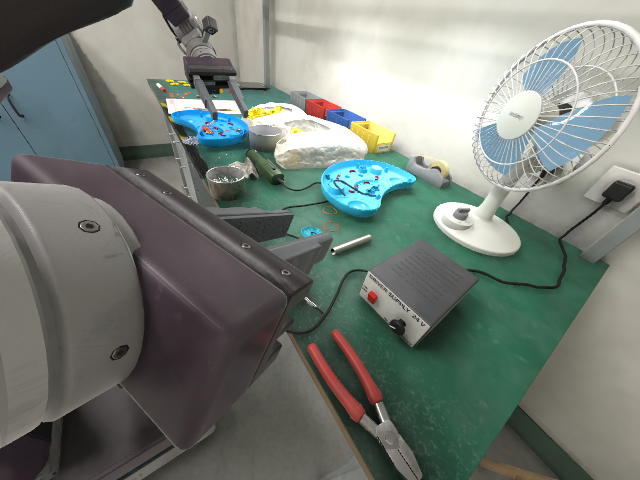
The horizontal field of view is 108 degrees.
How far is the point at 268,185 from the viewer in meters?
0.644

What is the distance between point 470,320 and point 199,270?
0.460 meters

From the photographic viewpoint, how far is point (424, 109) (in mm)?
869

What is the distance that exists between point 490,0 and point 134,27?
223.3 centimetres

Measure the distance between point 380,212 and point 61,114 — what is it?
2030mm

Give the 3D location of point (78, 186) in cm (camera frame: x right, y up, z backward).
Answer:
(-8.4, 1.9, -8.1)

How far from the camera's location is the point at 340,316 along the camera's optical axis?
0.372 meters

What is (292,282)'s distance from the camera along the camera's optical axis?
0.281ft

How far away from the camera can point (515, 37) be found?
61.8 centimetres

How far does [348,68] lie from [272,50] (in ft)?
2.750

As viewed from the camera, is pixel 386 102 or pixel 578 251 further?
pixel 386 102

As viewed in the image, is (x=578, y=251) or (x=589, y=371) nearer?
(x=578, y=251)

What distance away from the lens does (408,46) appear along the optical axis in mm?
851

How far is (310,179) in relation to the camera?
2.301ft

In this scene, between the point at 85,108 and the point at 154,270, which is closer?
the point at 154,270

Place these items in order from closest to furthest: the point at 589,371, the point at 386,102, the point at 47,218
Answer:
1. the point at 47,218
2. the point at 589,371
3. the point at 386,102

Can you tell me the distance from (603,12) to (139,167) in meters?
2.677

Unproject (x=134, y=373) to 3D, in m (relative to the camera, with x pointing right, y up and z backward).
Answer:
(-0.055, -0.040, -0.069)

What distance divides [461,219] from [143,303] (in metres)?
0.640

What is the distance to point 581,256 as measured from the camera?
58.0cm

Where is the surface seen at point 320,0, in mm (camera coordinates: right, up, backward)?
(2, 1160, -1129)

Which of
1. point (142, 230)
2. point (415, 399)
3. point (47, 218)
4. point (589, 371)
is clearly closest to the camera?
point (47, 218)

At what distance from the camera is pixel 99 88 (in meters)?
1.748
